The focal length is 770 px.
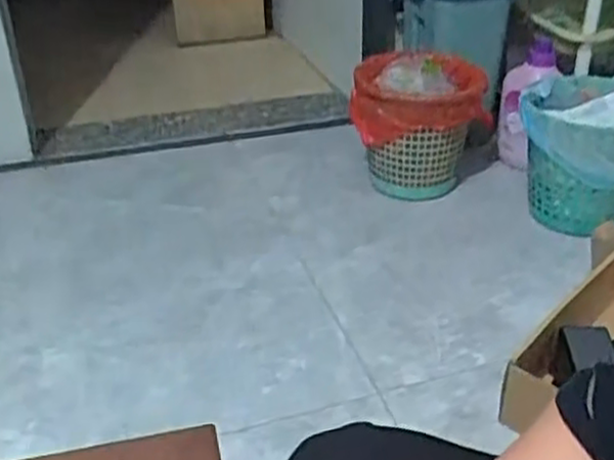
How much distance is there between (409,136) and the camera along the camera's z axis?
137.4 centimetres

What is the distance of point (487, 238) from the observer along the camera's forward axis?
1.393 metres

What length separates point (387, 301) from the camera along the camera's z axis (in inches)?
48.60

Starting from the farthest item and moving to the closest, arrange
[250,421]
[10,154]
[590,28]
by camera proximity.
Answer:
[10,154] > [590,28] > [250,421]

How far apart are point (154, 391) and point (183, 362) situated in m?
0.069

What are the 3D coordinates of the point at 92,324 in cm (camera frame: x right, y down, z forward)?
(-33.4, 14.8, 122.5)

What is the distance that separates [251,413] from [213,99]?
1.023 metres

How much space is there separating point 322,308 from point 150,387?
28.4 centimetres

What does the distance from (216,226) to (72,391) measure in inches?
15.87

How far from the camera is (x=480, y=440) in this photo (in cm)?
99.0

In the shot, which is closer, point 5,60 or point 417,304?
point 417,304

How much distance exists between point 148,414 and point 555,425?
79.0 centimetres

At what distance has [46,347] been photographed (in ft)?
3.873

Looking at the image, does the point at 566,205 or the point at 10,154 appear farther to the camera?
the point at 10,154

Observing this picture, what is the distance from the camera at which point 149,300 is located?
1.224 meters

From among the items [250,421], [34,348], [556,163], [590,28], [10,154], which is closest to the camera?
[250,421]

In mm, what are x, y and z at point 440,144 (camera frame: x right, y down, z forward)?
(248, -159, 1424)

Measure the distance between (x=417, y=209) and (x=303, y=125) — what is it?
43.5 centimetres

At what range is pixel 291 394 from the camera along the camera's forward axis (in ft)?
3.538

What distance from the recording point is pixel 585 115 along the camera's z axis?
4.306 feet

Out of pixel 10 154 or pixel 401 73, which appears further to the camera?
pixel 10 154

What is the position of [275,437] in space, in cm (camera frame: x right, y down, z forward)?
(-4.0, 27.0, 101.1)

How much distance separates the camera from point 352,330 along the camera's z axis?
3.841ft
